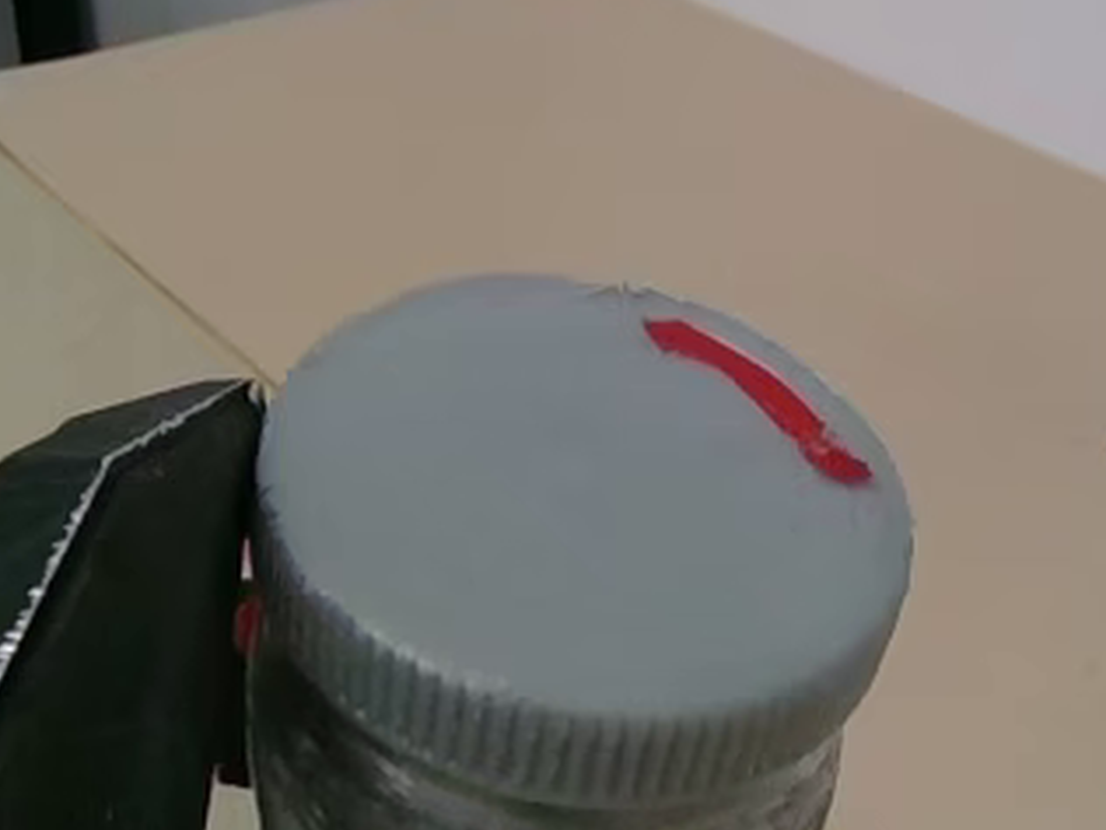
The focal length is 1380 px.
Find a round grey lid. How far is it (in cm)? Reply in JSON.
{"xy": [589, 544], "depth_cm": 8.0}
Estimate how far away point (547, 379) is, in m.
0.093
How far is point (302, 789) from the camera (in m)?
0.082
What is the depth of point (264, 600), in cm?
8.1
